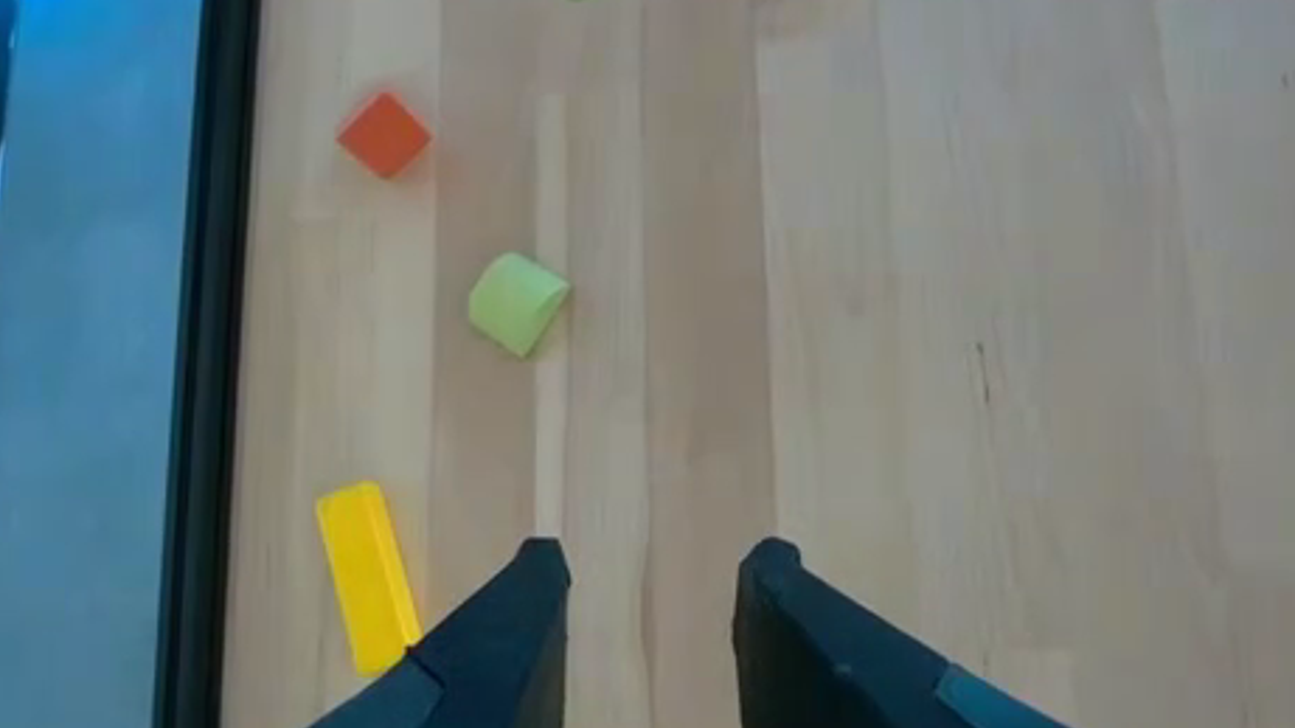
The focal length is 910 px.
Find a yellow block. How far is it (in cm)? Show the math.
Pixel: (349, 512)
Endpoints: (338, 587), (403, 570)
Span in pixels = sqrt((403 - 338)**2 + (587 - 570)**2) = 67 px
Physical span ~ 2.8 cm
Distance = focal length * physical span / span in pixels = 910 * 2.8 / 67 = 38.0 cm
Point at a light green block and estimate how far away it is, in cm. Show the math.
Pixel: (518, 293)
Endpoints: (491, 335), (538, 265)
Span in pixels = sqrt((538 - 491)**2 + (335 - 265)**2) = 84 px
Physical span ~ 3.4 cm
Distance = focal length * physical span / span in pixels = 910 * 3.4 / 84 = 36.8 cm
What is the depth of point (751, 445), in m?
0.342
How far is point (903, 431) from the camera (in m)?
0.324
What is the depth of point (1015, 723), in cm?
6.4
